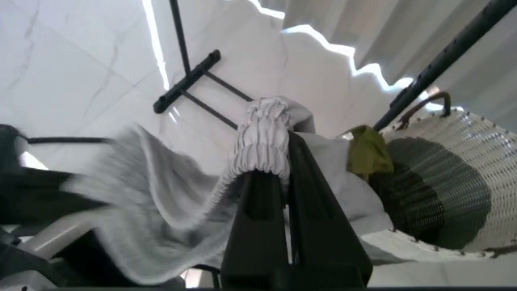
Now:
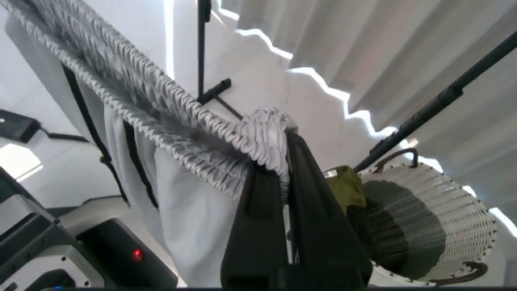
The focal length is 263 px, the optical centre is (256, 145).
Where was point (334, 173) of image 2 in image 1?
[350, 136]
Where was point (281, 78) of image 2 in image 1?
[275, 41]
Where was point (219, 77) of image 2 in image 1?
[206, 50]
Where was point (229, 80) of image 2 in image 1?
[217, 52]
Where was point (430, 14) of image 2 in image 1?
out of view
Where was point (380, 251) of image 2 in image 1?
[411, 217]
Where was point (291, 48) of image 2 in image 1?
[282, 7]
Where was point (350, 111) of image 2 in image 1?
[357, 67]
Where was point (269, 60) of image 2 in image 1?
[259, 23]
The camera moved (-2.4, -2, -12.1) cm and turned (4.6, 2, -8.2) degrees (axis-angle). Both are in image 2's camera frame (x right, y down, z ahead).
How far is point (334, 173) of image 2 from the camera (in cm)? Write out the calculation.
Match in image 1: (350, 136)
Lens distortion: small
With the camera's turn undone = (350, 136) rotated by (-4.6, -2, 8.2) degrees = (339, 170)
Shift in x = 339 − 334 = 5 px, too small to triangulate
Depth by eye ≈ 70.0 cm
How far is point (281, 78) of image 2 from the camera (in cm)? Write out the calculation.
Match in image 1: (275, 41)
Lens distortion: small
With the camera's turn undone = (275, 41) rotated by (-4.6, -2, 8.2) degrees = (278, 68)
Shift in y = 68 − 78 = -10 px
Pixels from centre = 68 − 145 = -77 px
Depth = (focal length × move down − pixels from centre × move ahead) ÷ shift = (263 × (-2) − (-77) × (-12.1)) ÷ (-10) = (-526 − 931.7) ÷ (-10) = -1457.7 ÷ (-10) = 145.8 cm
